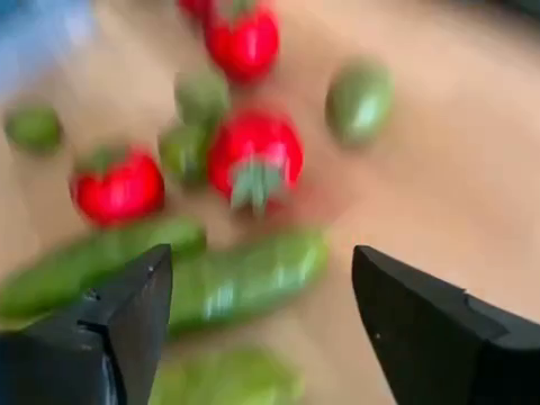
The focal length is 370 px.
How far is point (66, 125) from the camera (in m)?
0.388
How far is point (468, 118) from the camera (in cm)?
26.6
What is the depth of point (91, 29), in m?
0.460
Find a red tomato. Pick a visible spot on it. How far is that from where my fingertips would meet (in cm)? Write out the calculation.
Where the fingertips would meet: pixel (268, 266), depth ≈ 10.9 cm
Red tomato: pixel (116, 187), depth ≈ 25.7 cm
Forward = object depth − fingertip depth = 25.7 − 10.9 = 14.8 cm
Right of the fingertips ≈ -9.2 cm
Down from the fingertips ≈ -3.0 cm
Total distance = √(forward² + right² + down²) = √(14.8² + (-9.2)² + (-3.0)²) = 17.7 cm
